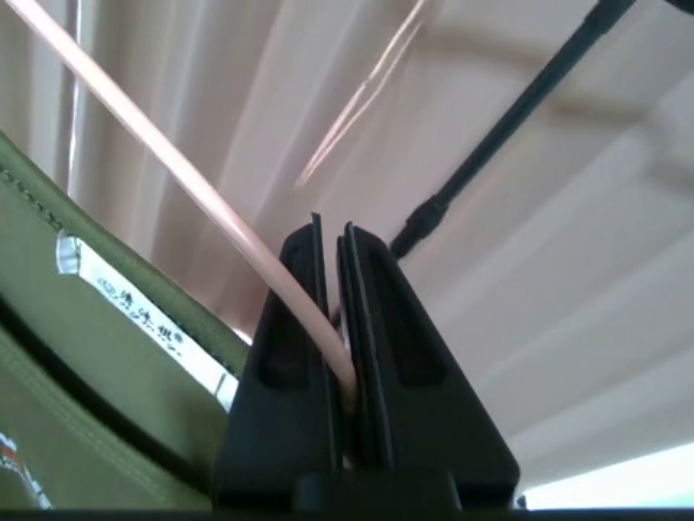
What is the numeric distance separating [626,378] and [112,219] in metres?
1.137

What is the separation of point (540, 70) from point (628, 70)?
0.114 meters

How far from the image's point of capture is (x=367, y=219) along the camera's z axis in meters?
0.899

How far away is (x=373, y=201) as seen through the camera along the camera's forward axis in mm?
877

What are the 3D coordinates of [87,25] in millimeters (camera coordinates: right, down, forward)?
(-403, -366, 688)

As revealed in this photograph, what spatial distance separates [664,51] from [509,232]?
1.150 ft

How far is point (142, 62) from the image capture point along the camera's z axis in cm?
73.3

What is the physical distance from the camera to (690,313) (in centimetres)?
93.9

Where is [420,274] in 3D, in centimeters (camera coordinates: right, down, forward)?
(14.8, 3.0, 100.1)

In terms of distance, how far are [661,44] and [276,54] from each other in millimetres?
514

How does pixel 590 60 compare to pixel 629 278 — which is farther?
pixel 629 278

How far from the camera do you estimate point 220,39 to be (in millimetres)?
693

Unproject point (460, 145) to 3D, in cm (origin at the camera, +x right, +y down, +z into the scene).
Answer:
(17.9, -18.3, 77.5)

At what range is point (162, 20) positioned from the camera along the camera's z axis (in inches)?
26.88

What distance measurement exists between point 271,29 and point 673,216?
72.6cm

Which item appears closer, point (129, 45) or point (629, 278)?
point (129, 45)

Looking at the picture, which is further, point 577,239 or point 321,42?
point 577,239

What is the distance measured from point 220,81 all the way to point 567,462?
1.075 metres

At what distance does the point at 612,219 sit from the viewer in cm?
86.3

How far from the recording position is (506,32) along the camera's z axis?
2.120 ft

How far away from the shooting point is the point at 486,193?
0.836m
